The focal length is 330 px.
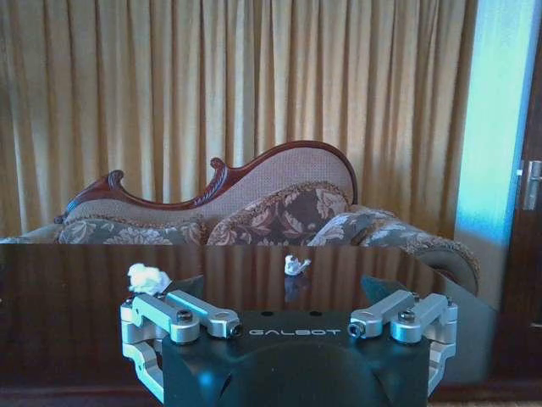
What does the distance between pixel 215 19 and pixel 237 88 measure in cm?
47.6

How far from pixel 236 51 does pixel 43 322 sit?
2.221 m

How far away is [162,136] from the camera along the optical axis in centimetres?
234.3

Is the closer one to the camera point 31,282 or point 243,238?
point 31,282

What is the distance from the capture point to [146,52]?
2.241m

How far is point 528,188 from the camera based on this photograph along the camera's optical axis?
1.591 meters

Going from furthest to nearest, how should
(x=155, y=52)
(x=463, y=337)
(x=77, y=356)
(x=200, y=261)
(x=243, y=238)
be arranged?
(x=155, y=52) > (x=243, y=238) > (x=200, y=261) > (x=463, y=337) > (x=77, y=356)

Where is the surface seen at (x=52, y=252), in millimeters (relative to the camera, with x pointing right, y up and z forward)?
(-431, -94, 657)

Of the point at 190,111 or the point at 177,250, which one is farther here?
the point at 190,111

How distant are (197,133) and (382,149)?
136.6cm

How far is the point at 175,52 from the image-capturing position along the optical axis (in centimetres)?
226.4

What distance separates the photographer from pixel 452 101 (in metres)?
2.422

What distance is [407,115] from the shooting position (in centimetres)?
241.0

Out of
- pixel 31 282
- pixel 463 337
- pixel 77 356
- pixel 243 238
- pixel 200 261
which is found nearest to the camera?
pixel 77 356

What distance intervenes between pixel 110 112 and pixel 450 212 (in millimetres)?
2621

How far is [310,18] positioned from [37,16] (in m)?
1.819

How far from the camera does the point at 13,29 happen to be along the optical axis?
2.165m

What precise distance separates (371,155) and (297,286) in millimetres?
2131

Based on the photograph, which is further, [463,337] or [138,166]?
[138,166]

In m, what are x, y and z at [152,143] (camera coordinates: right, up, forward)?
(-0.818, 0.437, 2.339)

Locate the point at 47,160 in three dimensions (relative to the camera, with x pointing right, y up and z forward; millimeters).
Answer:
(-1559, 316, 2319)

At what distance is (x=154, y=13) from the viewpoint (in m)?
2.214

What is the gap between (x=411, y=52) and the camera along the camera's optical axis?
2361 mm
